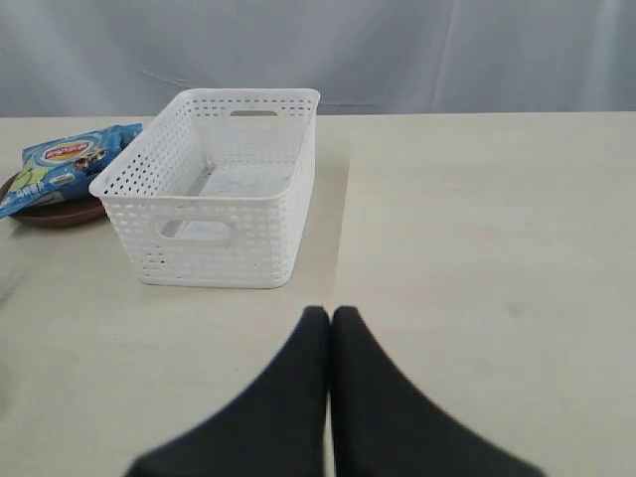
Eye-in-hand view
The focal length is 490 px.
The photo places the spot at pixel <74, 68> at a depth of 97.5 cm.
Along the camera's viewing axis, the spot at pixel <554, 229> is 43.9 cm out.
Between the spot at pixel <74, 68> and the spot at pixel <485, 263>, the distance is 90.5 cm.
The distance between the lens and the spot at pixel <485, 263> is 40.5 cm.
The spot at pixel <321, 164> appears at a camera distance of 55.9 cm.
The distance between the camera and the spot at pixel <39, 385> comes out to 32.8 cm.
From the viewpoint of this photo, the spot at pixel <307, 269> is 40.9 cm away.
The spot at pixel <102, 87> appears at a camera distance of 100.0 cm.
